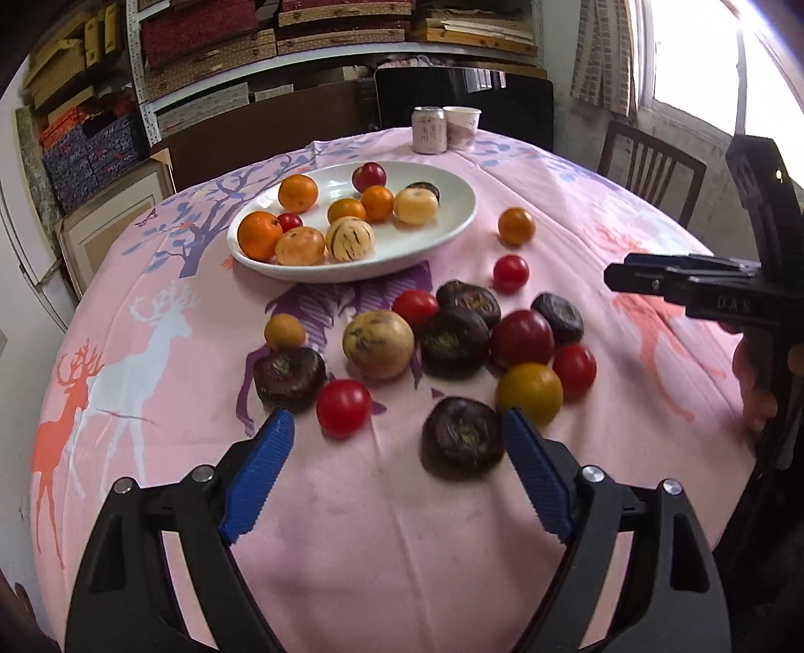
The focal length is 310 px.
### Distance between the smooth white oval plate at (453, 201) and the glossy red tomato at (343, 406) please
That's roughly 247 mm.

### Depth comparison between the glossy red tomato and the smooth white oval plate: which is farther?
The smooth white oval plate is the more distant one.

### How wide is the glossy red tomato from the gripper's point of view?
Close to 30 mm.

